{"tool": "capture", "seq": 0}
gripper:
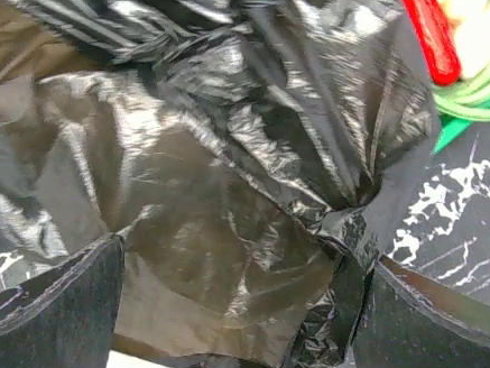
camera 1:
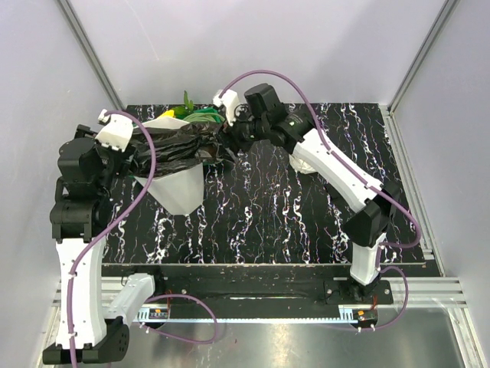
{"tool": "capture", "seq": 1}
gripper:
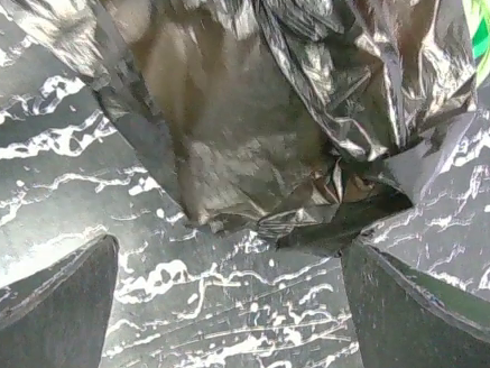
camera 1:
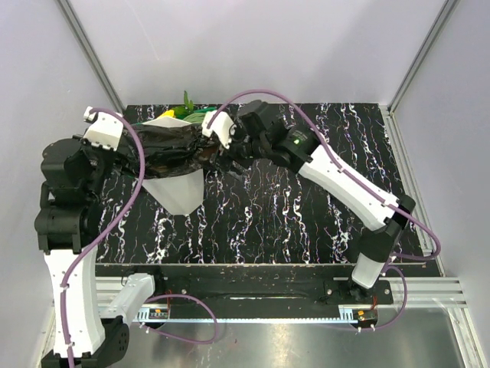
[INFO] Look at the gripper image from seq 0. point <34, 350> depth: 3 in
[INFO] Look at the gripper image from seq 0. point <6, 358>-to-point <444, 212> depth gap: 14 in
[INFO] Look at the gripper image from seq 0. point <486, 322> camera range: 3 in
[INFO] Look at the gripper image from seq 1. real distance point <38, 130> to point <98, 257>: 13 in
